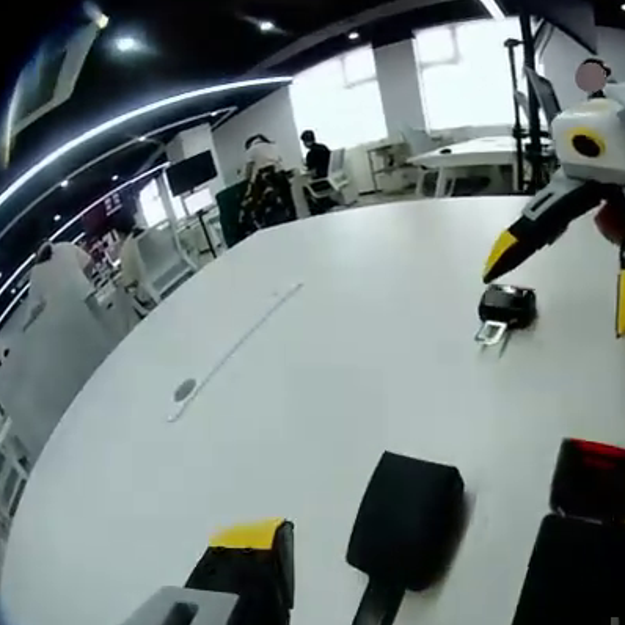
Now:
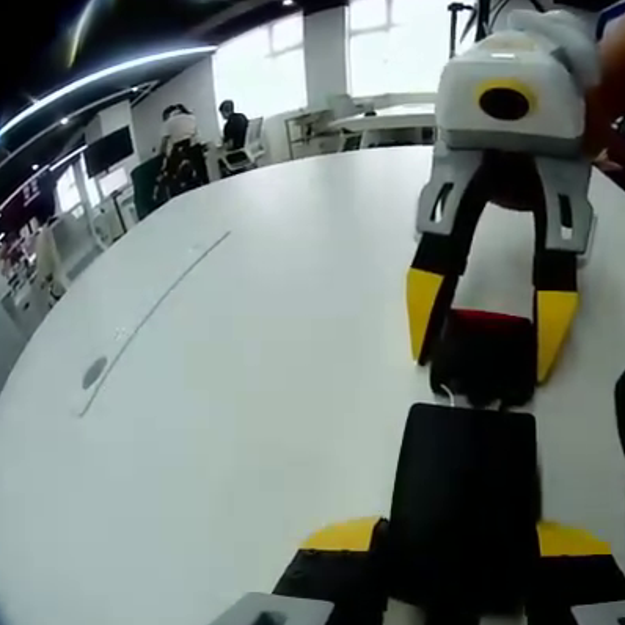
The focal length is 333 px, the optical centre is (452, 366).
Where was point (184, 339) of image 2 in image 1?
[265, 373]
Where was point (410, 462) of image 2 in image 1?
[385, 474]
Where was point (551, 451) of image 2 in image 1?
[501, 484]
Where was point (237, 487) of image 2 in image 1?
[291, 479]
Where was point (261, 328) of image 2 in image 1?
[323, 372]
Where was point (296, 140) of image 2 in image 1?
[378, 171]
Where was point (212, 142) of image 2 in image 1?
[297, 169]
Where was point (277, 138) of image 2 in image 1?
[360, 169]
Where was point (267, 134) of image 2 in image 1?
[350, 164]
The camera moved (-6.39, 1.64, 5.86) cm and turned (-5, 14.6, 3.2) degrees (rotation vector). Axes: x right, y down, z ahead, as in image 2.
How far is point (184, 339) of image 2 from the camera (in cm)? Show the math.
Same point in image 1: (265, 373)
Lens distortion: too large to triangulate
Depth by eye ≈ 20.1 cm
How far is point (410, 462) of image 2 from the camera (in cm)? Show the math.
Same point in image 1: (385, 474)
Lens distortion: small
Corrected for the turn = (385, 474) rotated by (5, -14.6, -3.2) degrees = (299, 457)
Shift in x = 299 - 410 = -111 px
Pixels from centre = 299 - 452 = -153 px
Depth = (focal length * move right - pixels from centre * move ahead) / shift = (333 * (-6.39) - (-153) * 5.86) / (-111) = (-2127.87 - (-896.58)) / (-111) = -1231.29 / (-111) = 11.1 cm
